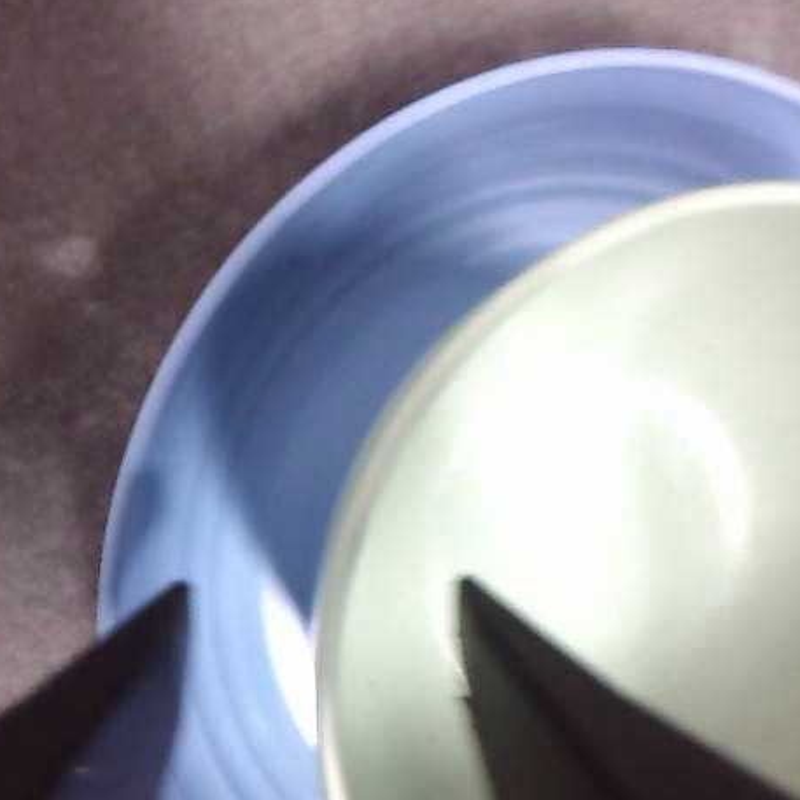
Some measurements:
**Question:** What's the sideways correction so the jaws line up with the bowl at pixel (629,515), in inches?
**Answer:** 2.5 inches to the right

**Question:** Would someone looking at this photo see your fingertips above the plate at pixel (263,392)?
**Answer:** No

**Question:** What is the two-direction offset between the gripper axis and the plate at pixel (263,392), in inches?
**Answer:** 0.5 inches to the left / 0.8 inches up

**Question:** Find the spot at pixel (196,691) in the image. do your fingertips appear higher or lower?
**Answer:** Higher

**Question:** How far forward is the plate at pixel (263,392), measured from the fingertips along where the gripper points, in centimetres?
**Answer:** About 3.7 centimetres

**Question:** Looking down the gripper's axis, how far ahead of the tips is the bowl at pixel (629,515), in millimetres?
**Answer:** About 47 millimetres

